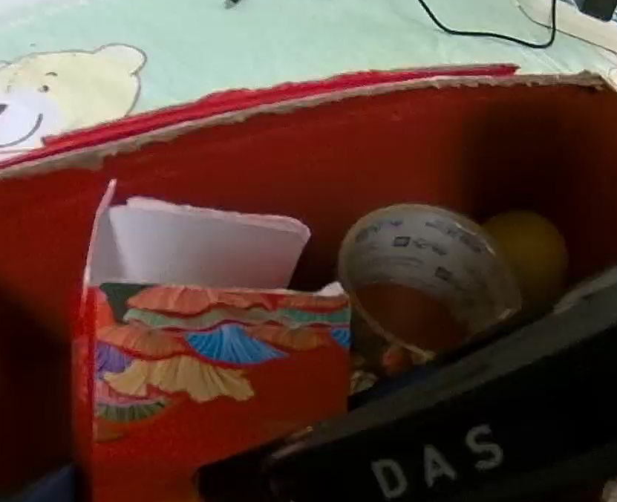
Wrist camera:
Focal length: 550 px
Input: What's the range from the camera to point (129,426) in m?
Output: 0.14m.
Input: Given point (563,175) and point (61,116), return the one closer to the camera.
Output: Point (563,175).
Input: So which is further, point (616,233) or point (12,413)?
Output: Point (616,233).
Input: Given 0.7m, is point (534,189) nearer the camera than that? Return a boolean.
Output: True
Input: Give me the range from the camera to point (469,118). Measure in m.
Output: 0.22m.
